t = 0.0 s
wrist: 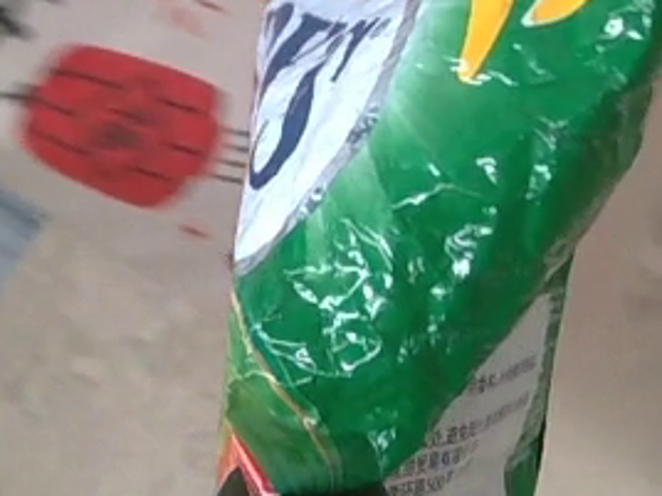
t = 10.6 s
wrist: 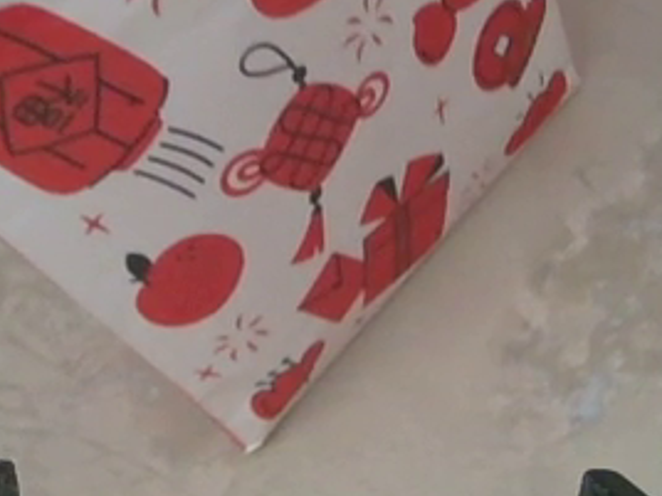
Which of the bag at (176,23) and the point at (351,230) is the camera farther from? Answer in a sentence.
The point at (351,230), it's more distant.
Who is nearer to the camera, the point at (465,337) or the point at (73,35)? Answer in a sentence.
I'd say the point at (73,35).
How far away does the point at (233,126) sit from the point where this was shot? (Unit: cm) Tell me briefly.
Close to 27.3 cm.
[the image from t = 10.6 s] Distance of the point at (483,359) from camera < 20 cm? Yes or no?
No.
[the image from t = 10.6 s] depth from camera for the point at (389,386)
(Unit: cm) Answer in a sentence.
I'd estimate 38.0 cm.
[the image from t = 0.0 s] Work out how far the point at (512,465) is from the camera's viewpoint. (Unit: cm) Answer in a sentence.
I'd estimate 11.5 cm.
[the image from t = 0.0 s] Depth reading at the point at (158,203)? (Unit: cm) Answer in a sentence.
I'd say 30.3 cm.
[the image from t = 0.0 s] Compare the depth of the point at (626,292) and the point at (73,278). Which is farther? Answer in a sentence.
The point at (73,278) is the more distant one.
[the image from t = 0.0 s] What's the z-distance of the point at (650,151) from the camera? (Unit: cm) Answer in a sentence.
It's about 40.1 cm away.
